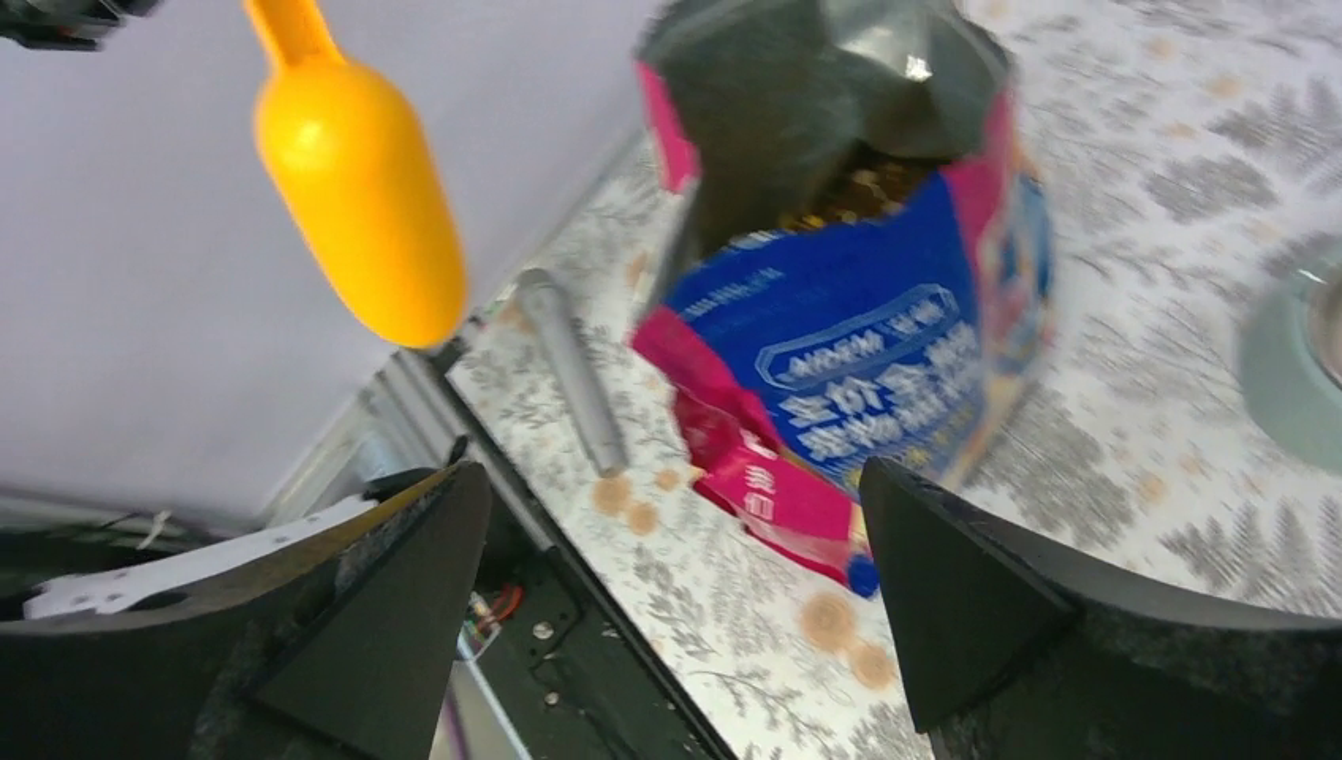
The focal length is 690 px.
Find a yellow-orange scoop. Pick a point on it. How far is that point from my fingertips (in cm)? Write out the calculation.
Where the fingertips would meet: pixel (673, 472), depth ≈ 14.9 cm
Yellow-orange scoop: pixel (342, 143), depth ≈ 24.0 cm
Forward = object depth - fingertip depth = 24.0 - 14.9 = 9.1 cm
Right of the fingertips ≈ -11.8 cm
Down from the fingertips ≈ -10.5 cm
Total distance = √(forward² + right² + down²) = √(9.1² + (-11.8)² + (-10.5)²) = 18.2 cm
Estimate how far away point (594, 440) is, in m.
0.600
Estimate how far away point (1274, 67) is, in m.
0.480
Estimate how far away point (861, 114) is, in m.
0.367
